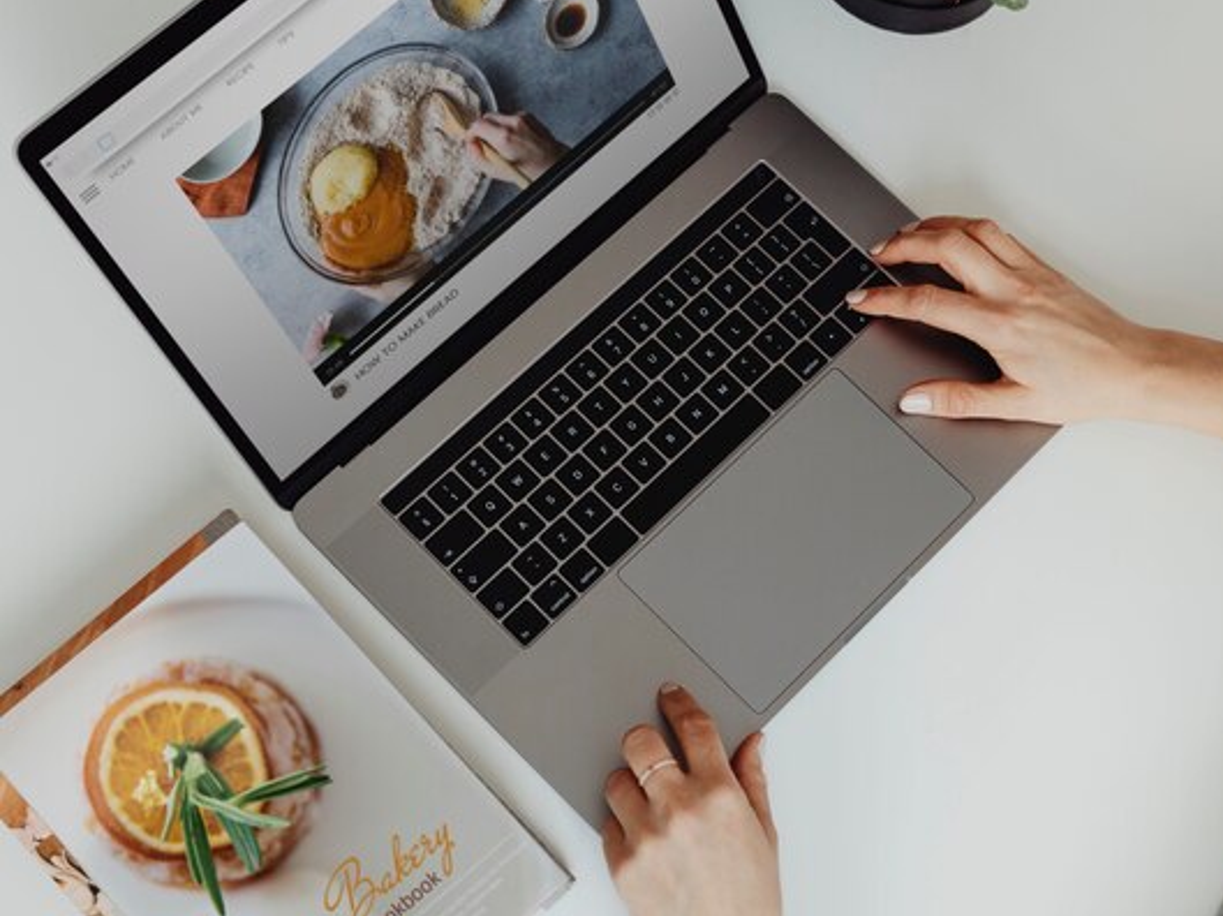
In the real world, the longest dimension of the laptop touchpad at (794, 542) is about 15.7 centimetres.
Measured along its longest side, the laptop key at (694, 463) is about 9.2 centimetres.
The straight-line distance between the laptop key at (694, 463) and the laptop keyboard at (636, 405) is 4.3 centimetres.
From one end to the other, the laptop keyboard at (636, 405) is roughly 27.0 centimetres.
